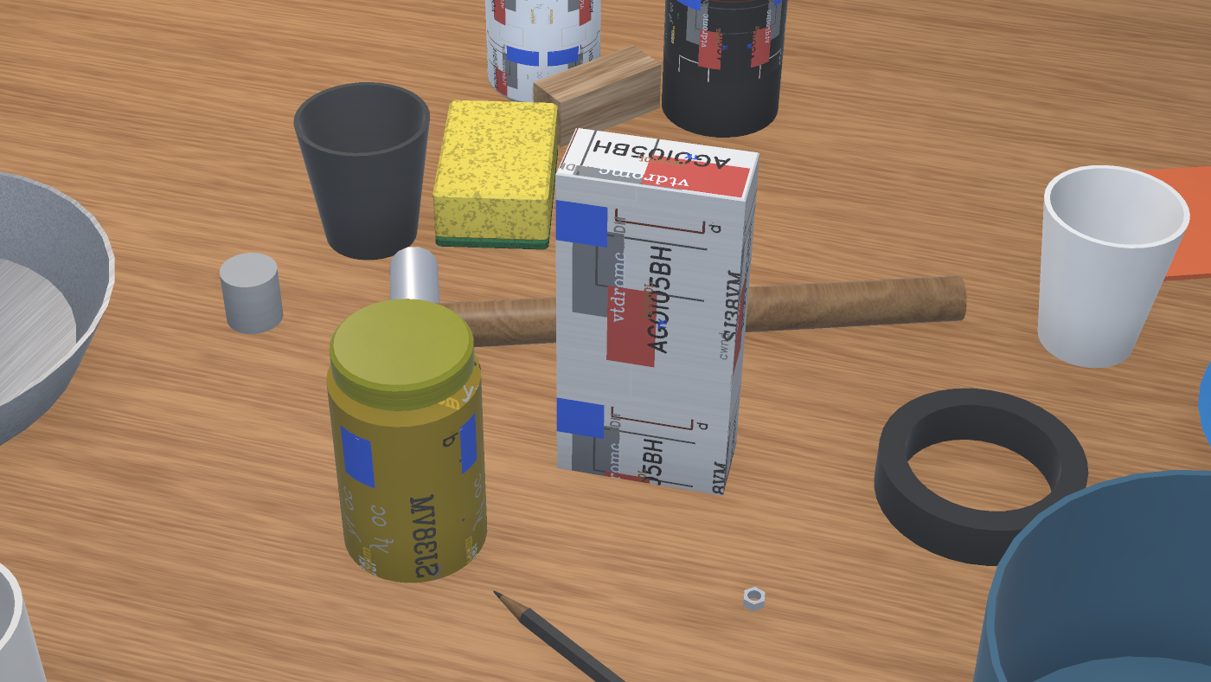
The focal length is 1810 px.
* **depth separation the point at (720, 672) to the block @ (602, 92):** 0.321 m
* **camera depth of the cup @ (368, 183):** 1.005 m
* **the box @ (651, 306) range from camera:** 0.837 m
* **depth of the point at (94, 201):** 1.090 m
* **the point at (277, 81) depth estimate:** 1.196 m
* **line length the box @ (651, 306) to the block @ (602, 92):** 0.333 m
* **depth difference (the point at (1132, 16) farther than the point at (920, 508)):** 0.413 m
